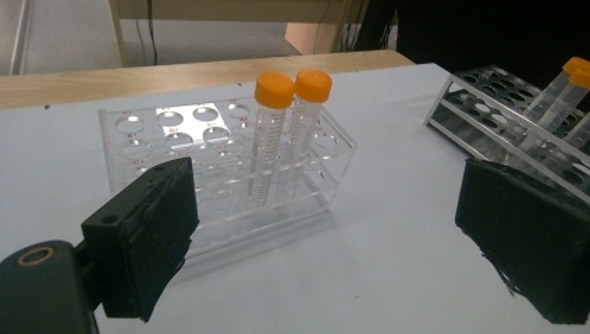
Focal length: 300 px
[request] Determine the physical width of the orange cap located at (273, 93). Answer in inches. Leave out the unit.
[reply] 0.7
